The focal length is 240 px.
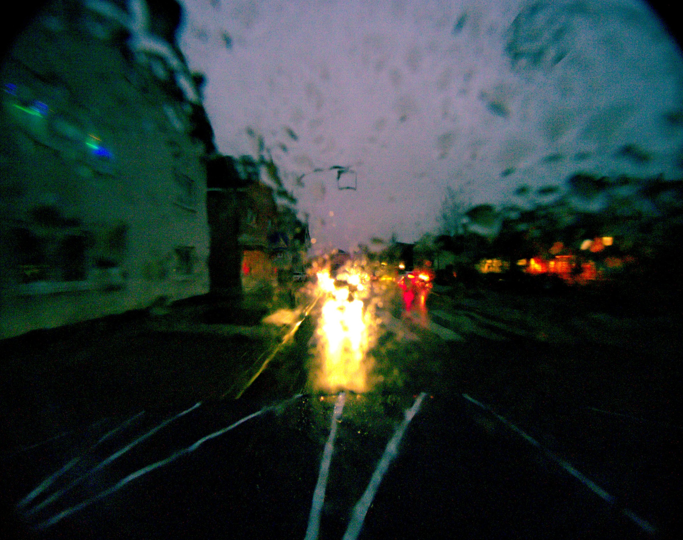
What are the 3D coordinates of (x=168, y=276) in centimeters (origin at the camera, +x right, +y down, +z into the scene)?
(-592, 13, 814)

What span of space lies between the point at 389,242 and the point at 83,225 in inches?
986

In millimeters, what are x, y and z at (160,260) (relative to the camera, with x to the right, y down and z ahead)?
(-5876, -398, 7709)

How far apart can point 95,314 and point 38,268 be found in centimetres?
134

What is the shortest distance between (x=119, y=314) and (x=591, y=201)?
128 ft

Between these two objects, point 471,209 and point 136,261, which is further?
point 471,209

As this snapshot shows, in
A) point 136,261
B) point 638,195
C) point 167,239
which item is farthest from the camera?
point 638,195

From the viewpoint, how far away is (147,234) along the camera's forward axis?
7151 millimetres

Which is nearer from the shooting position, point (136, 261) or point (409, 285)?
point (136, 261)

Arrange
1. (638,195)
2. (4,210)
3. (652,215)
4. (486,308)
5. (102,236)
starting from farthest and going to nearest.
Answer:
1. (638,195)
2. (486,308)
3. (102,236)
4. (652,215)
5. (4,210)

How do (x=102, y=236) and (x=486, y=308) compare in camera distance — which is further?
(x=486, y=308)

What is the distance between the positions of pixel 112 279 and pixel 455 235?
14687 mm

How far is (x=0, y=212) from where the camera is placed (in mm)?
3882

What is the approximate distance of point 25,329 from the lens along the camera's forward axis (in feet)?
13.8

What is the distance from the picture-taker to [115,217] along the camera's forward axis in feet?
19.8

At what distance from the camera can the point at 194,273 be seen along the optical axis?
990cm

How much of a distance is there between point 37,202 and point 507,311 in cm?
1328

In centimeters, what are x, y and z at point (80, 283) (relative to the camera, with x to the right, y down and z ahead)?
(-580, 23, 530)

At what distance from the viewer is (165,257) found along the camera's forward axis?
7975mm

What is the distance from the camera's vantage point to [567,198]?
28.1 meters

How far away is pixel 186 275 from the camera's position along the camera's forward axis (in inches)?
393

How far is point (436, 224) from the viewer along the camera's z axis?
14.3m

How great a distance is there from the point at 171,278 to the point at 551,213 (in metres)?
39.7
